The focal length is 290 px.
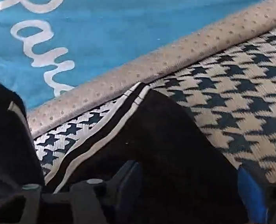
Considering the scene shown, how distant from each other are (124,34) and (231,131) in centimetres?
14.3

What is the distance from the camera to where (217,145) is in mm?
184

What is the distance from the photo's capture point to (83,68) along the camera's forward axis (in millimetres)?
284

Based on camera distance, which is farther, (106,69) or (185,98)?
(106,69)

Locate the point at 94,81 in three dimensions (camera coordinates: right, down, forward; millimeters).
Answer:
(-42, -28, 279)

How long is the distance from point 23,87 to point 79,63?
0.07 meters

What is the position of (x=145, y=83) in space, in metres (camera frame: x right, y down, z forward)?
(0.007, -0.025, 0.262)

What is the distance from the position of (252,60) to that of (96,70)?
0.15 m

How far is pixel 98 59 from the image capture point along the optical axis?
0.28 metres

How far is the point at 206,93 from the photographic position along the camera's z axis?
0.721ft

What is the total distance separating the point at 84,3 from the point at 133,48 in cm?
6.4

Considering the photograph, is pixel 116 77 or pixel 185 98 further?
pixel 116 77

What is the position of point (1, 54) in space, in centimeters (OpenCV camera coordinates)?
(-14.1, -5.6, 27.3)

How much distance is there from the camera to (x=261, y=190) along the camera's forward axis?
0.290ft

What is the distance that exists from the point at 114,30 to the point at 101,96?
63 millimetres

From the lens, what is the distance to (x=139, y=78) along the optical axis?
0.859ft

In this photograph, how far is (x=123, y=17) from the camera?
267mm

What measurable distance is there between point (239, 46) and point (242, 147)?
11.3 centimetres

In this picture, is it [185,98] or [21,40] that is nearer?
[185,98]

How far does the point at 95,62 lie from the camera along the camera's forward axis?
11.11 inches

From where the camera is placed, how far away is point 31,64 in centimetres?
28.0
